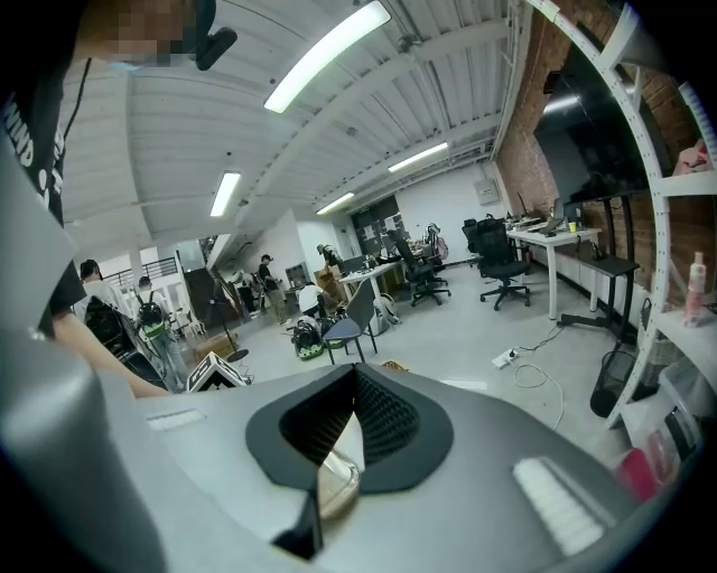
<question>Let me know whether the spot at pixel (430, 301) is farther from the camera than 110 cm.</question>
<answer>yes</answer>
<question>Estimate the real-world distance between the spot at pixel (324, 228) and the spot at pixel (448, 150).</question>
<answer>347 cm</answer>
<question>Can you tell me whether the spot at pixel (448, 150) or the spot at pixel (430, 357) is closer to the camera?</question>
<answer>the spot at pixel (430, 357)</answer>
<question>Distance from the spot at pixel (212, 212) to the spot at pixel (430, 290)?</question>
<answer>361 cm</answer>
